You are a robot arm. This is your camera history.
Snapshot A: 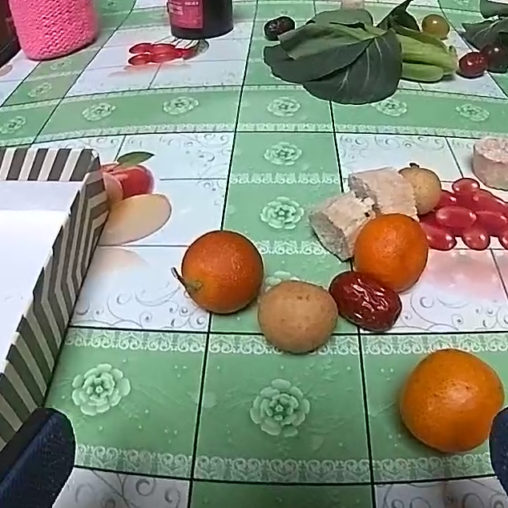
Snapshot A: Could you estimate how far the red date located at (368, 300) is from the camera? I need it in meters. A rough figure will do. around 0.18 m
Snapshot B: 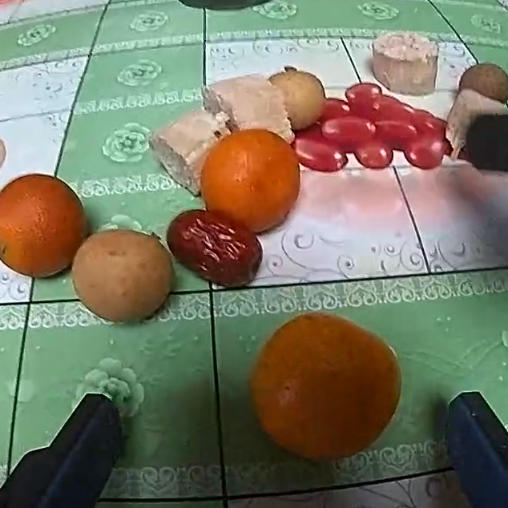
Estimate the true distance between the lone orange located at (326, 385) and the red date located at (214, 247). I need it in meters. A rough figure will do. around 0.05 m
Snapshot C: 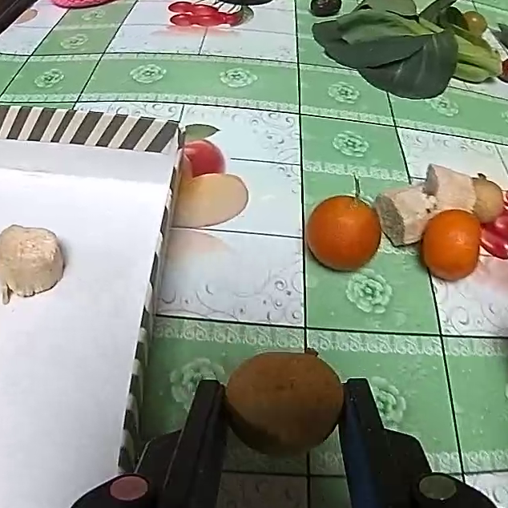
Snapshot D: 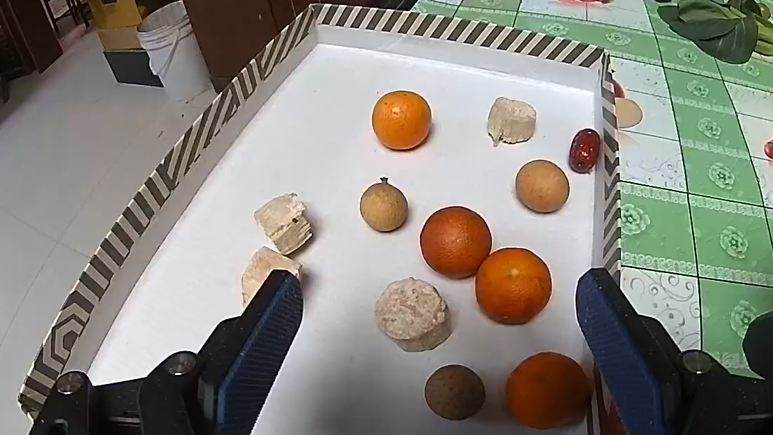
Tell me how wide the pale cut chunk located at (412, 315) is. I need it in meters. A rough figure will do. around 0.03 m
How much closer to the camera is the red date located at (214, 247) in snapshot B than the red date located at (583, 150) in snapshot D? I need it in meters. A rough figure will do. 0.10 m
